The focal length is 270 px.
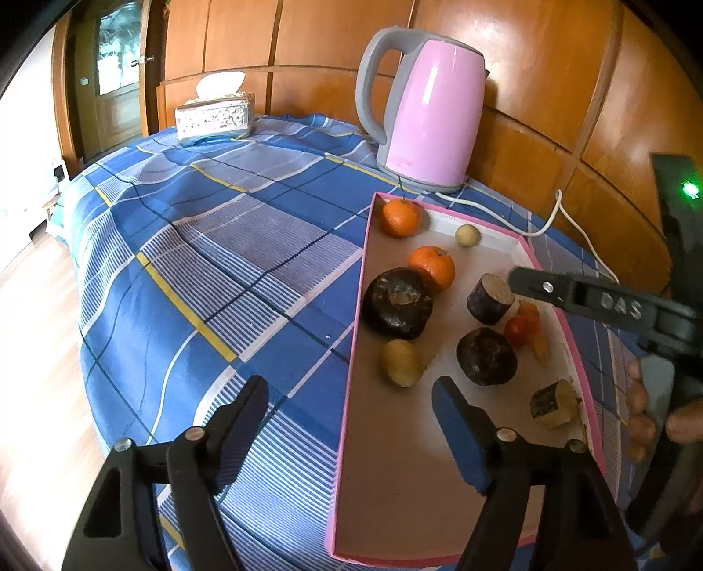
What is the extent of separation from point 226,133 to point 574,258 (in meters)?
0.734

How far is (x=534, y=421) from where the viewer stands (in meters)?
0.152

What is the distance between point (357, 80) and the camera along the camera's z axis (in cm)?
26.6

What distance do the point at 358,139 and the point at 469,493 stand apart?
1.874 ft

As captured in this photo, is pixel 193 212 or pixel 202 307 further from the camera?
pixel 193 212

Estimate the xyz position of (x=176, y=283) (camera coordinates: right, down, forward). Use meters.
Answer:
(-0.140, -0.019, 0.186)

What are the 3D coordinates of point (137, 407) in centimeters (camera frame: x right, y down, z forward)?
(-17.5, 8.4, 16.0)

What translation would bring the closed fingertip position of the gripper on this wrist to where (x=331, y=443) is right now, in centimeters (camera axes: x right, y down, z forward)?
(-0.9, 4.1, 0.4)

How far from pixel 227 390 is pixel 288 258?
124mm

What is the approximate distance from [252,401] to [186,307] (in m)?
0.122

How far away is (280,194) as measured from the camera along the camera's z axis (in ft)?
0.999

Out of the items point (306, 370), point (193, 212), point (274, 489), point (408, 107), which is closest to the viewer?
point (274, 489)

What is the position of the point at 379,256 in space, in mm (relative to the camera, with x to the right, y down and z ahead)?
(28, -44, 239)

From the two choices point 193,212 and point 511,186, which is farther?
point 511,186

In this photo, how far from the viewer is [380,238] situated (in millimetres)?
258

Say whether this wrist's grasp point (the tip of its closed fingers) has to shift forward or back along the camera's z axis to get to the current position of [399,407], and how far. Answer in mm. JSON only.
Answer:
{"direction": "forward", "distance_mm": 22}

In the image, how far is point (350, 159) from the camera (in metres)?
0.417

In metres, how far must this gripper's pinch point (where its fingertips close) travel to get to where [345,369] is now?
0.034

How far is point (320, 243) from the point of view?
247 mm

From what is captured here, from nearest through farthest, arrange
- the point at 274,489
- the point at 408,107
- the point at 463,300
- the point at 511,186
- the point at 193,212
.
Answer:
the point at 274,489
the point at 463,300
the point at 193,212
the point at 408,107
the point at 511,186

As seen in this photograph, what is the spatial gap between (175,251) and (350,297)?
0.167m

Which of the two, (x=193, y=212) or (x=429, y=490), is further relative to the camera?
(x=193, y=212)

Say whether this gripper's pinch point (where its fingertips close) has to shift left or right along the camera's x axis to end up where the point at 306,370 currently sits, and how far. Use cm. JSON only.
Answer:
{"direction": "left", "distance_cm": 2.6}

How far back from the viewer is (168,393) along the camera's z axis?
150 mm

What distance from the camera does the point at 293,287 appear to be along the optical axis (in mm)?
203

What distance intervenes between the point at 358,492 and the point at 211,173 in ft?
1.405

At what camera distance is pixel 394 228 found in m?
0.254
